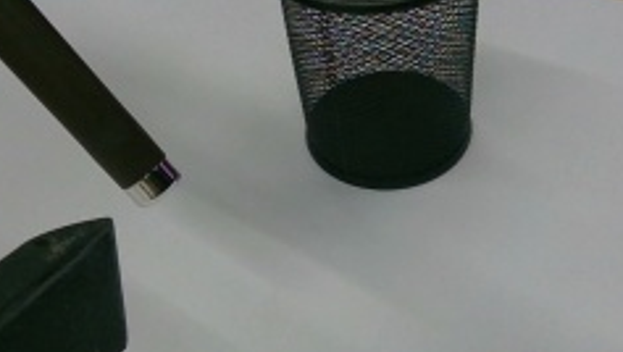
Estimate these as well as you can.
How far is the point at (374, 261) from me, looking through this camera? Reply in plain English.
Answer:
Approximately 236 mm.
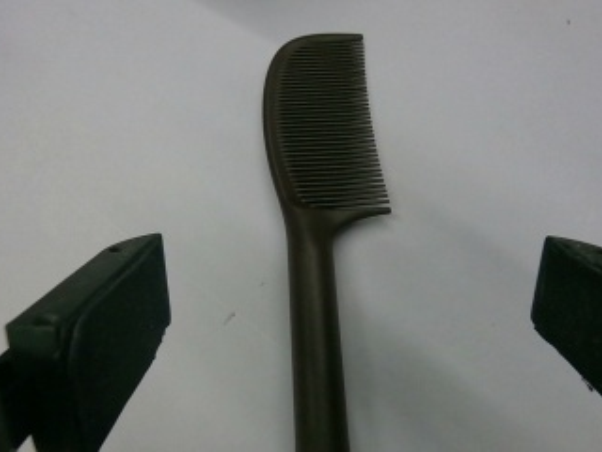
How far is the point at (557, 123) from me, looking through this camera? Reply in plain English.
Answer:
Approximately 185 mm.
